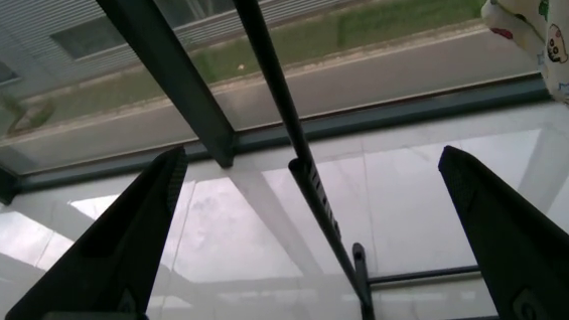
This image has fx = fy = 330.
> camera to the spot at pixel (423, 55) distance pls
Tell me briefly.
1.29 m, roughly.
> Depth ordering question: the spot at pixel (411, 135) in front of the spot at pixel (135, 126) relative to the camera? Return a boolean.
true
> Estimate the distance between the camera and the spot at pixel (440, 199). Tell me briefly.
1.18 m or so.
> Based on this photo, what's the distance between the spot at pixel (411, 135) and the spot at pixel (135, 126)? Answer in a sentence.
It's about 1.29 m.
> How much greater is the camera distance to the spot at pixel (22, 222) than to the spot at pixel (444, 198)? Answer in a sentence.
It's 0.60 m deeper.
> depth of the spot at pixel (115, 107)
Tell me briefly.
Estimated at 1.53 m.
